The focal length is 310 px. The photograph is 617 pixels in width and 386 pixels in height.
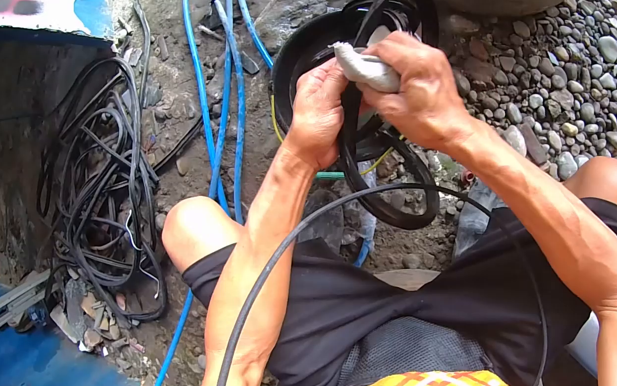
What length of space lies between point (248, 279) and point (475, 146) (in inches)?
9.66

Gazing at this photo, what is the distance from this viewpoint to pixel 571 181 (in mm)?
270

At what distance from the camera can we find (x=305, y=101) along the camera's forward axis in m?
0.286

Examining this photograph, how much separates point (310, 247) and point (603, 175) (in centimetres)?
39.5

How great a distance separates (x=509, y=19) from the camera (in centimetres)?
53.4

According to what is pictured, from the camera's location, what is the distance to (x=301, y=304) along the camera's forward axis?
1.203 feet

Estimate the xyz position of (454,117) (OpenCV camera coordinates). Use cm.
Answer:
(12.1, -6.9, 23.5)

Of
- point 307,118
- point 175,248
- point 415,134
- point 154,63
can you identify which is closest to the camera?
point 415,134

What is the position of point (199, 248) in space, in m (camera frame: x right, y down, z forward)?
(-0.126, 0.058, 0.328)

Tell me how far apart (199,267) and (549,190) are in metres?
0.370

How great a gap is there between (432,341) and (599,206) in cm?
26.0

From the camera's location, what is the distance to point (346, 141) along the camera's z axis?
1.028 feet

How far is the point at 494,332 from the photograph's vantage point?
282 millimetres

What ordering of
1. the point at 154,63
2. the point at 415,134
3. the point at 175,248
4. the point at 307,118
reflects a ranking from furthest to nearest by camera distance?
the point at 154,63 → the point at 175,248 → the point at 307,118 → the point at 415,134

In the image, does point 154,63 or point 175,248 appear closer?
point 175,248

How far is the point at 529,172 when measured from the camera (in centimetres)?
21.4

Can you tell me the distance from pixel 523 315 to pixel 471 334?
0.077m

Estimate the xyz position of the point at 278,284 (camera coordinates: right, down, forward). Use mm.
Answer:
(-33, 95, 310)

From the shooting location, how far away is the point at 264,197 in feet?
0.987

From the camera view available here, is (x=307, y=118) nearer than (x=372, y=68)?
No

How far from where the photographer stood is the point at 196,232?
13.09 inches

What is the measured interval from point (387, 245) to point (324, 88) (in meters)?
0.506
